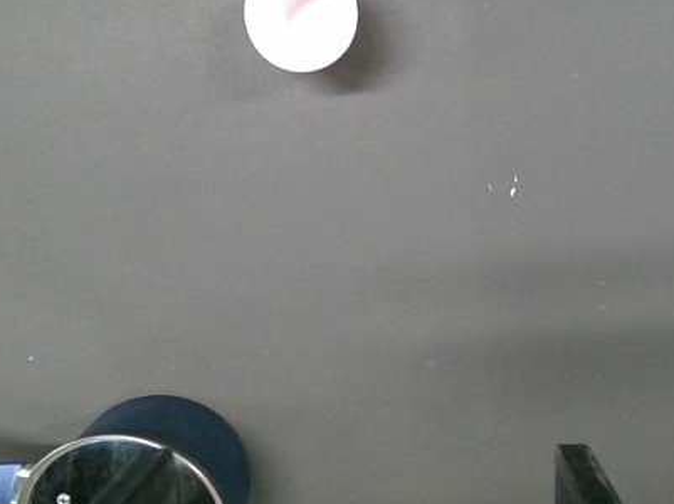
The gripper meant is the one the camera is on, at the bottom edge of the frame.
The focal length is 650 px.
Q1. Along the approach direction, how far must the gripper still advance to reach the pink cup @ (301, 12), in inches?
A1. 11.9

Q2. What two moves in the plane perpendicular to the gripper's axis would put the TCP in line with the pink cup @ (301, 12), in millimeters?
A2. 64 left; 195 up

